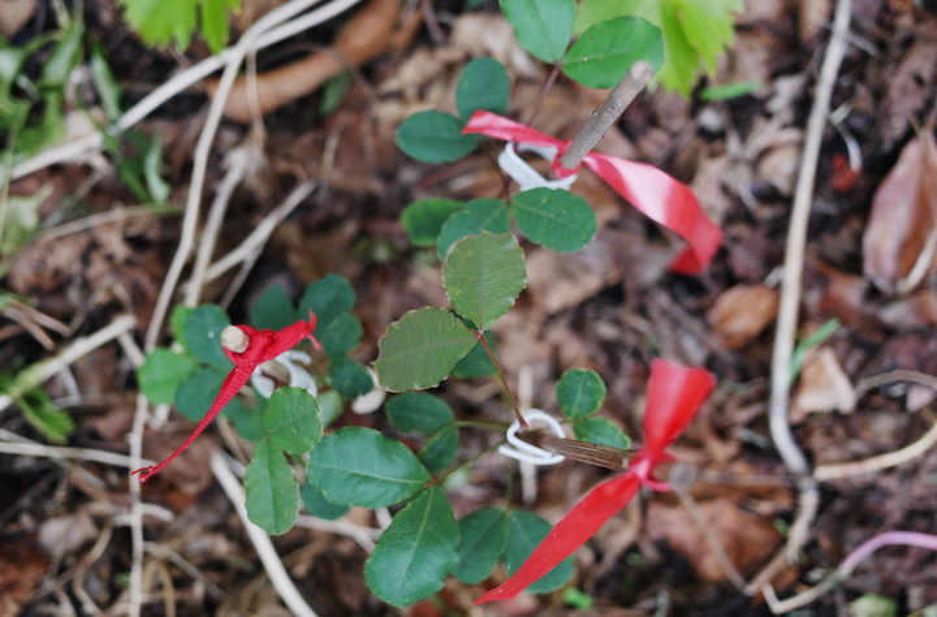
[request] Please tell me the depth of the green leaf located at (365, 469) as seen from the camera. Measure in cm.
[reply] 16.8
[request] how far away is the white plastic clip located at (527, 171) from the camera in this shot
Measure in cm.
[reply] 19.2
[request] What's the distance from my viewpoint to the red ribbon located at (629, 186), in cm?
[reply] 19.5
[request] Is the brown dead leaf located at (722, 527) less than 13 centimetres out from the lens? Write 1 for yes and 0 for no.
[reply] 0
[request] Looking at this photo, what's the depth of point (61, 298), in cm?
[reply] 27.6
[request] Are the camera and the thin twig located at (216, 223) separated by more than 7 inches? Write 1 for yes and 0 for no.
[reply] 1
